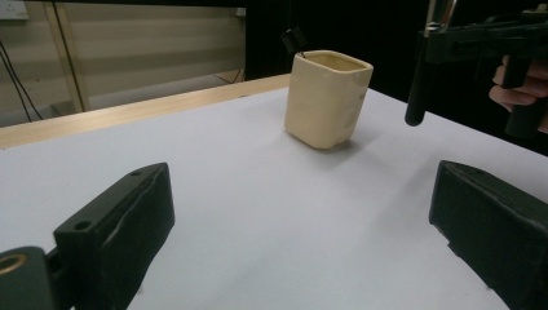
More than 0.13m wide: is that true of the cup?
no
Estimate the distance between the camera and the cup. Report lengths in m.
about 0.317m
